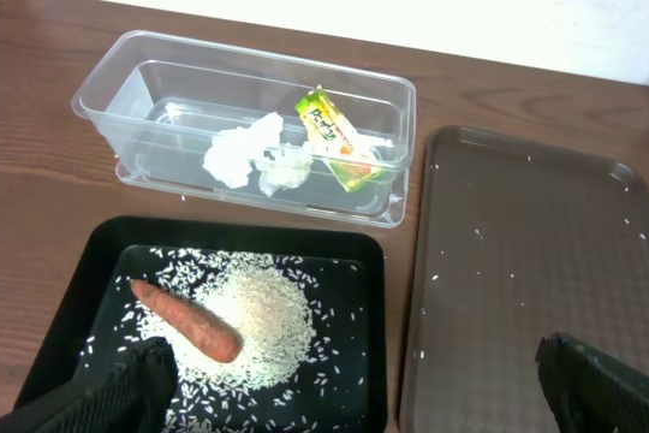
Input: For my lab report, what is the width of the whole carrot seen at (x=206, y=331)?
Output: 2.5 cm.
